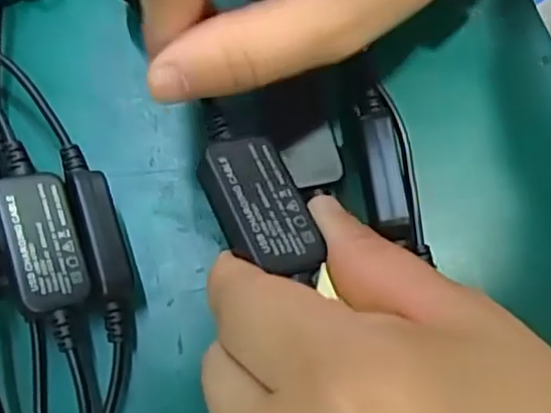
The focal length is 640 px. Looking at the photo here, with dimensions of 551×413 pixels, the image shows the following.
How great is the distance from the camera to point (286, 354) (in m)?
0.124

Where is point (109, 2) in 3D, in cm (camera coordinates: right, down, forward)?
(-6.6, -8.1, 25.5)

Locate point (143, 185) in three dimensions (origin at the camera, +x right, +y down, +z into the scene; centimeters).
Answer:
(-4.6, -0.7, 22.4)

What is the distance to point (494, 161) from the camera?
0.775 feet

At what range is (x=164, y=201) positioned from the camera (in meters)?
0.223

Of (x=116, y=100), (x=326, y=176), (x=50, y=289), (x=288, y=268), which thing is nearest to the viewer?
(x=288, y=268)

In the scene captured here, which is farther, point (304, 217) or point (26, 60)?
point (26, 60)

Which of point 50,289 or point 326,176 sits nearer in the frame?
point 50,289

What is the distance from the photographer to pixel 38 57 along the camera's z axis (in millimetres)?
246

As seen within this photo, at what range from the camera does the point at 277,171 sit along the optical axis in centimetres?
17.6

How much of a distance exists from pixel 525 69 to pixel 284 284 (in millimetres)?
151

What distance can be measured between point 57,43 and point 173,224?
0.296ft

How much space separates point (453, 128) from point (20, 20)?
0.562 ft

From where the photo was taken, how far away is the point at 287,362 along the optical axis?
0.403ft

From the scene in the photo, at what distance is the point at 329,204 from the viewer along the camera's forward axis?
0.177 metres

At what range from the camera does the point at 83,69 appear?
24.4 cm

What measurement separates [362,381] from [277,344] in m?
0.022

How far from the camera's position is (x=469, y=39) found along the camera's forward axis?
9.57 inches

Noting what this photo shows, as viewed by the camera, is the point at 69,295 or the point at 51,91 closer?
the point at 69,295

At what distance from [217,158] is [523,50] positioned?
13.7cm

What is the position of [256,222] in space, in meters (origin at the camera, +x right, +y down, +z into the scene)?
(-0.005, 0.004, 0.165)

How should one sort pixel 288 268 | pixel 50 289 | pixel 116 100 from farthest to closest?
pixel 116 100
pixel 50 289
pixel 288 268
